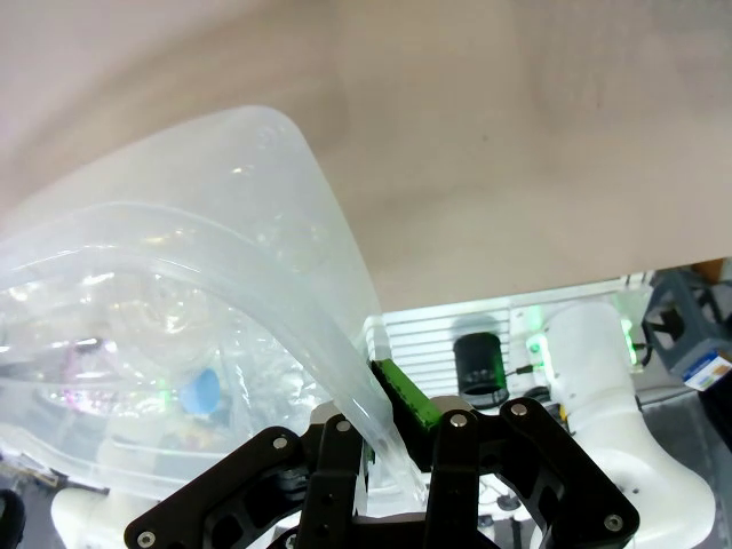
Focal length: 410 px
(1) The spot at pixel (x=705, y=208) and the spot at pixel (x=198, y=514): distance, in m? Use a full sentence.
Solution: The spot at pixel (x=705, y=208) and the spot at pixel (x=198, y=514) are 0.414 meters apart.
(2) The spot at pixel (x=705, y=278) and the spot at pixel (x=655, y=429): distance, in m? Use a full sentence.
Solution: The spot at pixel (x=705, y=278) and the spot at pixel (x=655, y=429) are 1.360 meters apart.
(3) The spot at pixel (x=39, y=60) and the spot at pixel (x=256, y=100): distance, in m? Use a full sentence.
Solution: The spot at pixel (x=39, y=60) and the spot at pixel (x=256, y=100) are 0.182 meters apart.
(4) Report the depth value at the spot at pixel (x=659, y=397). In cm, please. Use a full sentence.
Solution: Looking through the camera, the spot at pixel (x=659, y=397) is about 220.1 centimeters away.
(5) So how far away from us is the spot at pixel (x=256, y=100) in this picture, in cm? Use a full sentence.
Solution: Seen from the camera, the spot at pixel (x=256, y=100) lies at a depth of 24.6 centimeters.
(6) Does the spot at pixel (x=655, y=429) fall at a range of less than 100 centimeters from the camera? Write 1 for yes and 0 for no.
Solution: 0
